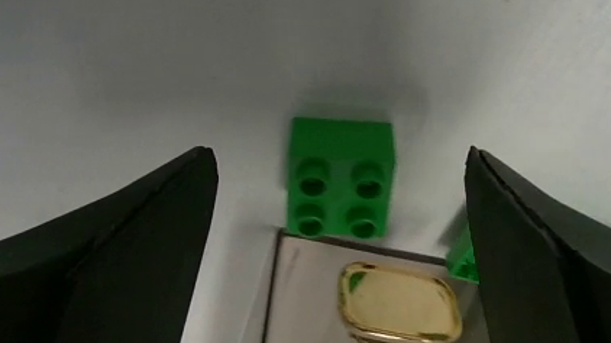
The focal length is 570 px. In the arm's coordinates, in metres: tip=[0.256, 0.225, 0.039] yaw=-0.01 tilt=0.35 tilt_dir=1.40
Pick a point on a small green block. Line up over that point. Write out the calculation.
Small green block: pixel (342, 159)
Where the gripper would land: (338, 104)
Gap right in the picture ≈ 0.001 m
Gap up in the picture ≈ -0.007 m
Picture right, in the arm's axes = (cos(yaw), sin(yaw)) = (cos(-0.01), sin(-0.01)) = (1.000, -0.010)
Picture up, in the arm's axes = (-sin(yaw), cos(yaw)) = (0.010, 1.000)
Move = gap right * picture right + gap up * picture up = 0.001 * (1.000, -0.010) + (-0.007) * (0.010, 1.000) = (0.001, -0.007) m
Goal = tip + move = (0.256, 0.225) + (0.001, -0.007) = (0.257, 0.218) m
Length of the move = sqrt(0.001^2 + (-0.007)^2) = 0.007 m
Lined up already (within 0.02 m)? 0.007 < 0.02, so yes
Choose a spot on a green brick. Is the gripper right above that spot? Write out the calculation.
Green brick: pixel (461, 261)
Where the gripper would land: (338, 104)
Gap right in the picture ≈ 0.041 m
Gap up in the picture ≈ -0.055 m
Picture right, in the arm's axes = (cos(yaw), sin(yaw)) = (cos(-0.01), sin(-0.01)) = (1.000, -0.010)
Picture up, in the arm's axes = (-sin(yaw), cos(yaw)) = (0.010, 1.000)
Move = gap right * picture right + gap up * picture up = 0.041 * (1.000, -0.010) + (-0.055) * (0.010, 1.000) = (0.040, -0.055) m
Goal = tip + move = (0.256, 0.225) + (0.040, -0.055) = (0.296, 0.170) m
Length of the move = sqrt(0.040^2 + (-0.055)^2) = 0.068 m
Lined up (within 0.02 m)? 0.068 >= 0.02, so no
